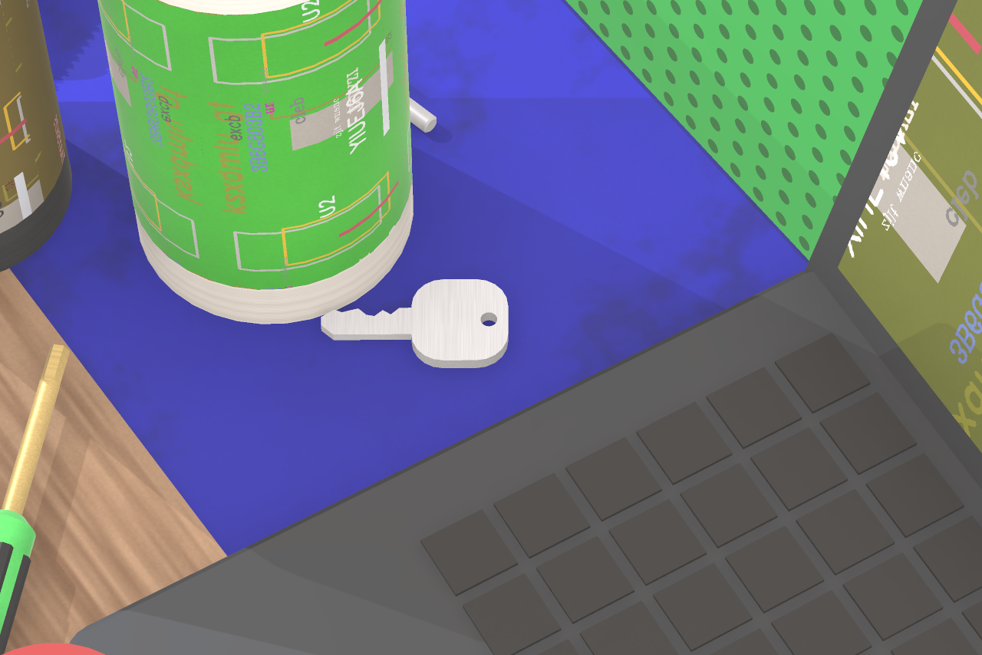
Let me know the depth of the key near [437, 324].
=> 72.0 centimeters
How far would I have to move to get from pixel [351, 37] to the key near [437, 324] in a straight line?
=> 9.7 centimeters
I need the actual distance from pixel [905, 29] to pixel [851, 103], not the on-screen one.
=> 7.1 centimeters
Distance of pixel [851, 103] from camera < 70 centimeters? Yes or no?
=> No
